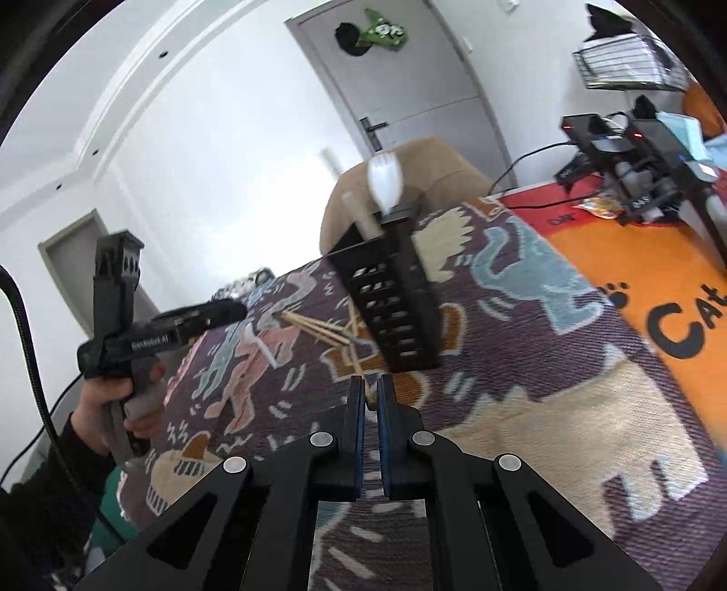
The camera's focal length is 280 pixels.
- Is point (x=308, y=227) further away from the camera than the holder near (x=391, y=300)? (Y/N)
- Y
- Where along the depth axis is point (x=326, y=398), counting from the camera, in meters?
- Estimated at 0.257 m.
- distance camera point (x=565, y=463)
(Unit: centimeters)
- Maybe 11.3 cm.
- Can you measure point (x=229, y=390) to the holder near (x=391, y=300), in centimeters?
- Roughly 28.3 cm in a straight line.
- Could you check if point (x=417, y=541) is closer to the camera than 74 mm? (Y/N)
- N
